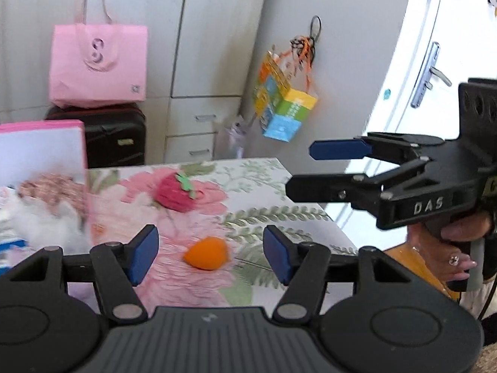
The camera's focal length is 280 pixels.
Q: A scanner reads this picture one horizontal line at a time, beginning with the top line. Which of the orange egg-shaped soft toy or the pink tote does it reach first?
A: the pink tote
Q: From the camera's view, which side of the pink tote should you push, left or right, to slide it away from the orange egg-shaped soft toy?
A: right
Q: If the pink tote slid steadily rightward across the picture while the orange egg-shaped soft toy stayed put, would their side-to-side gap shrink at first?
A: yes
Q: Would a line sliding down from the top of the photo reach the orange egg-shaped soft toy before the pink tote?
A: no
